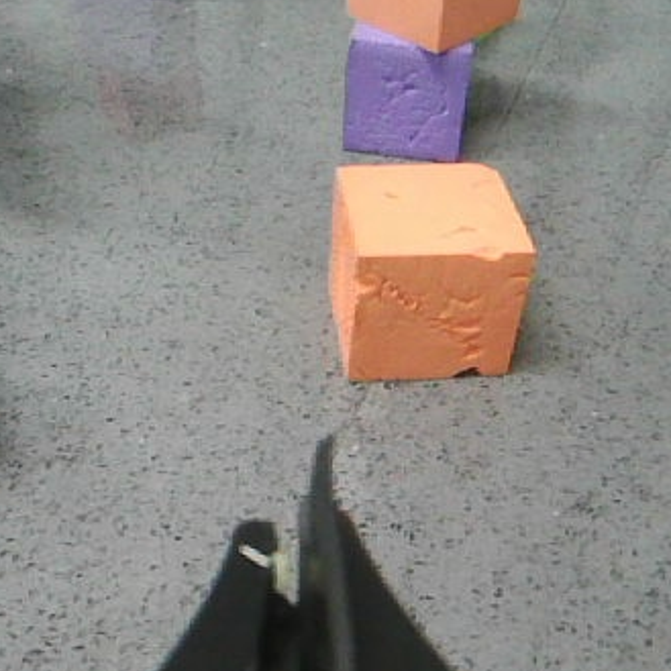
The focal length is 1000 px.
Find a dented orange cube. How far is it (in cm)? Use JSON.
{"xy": [435, 255], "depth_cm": 34.4}
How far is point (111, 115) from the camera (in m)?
0.538
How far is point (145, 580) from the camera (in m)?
0.311
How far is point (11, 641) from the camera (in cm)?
29.4
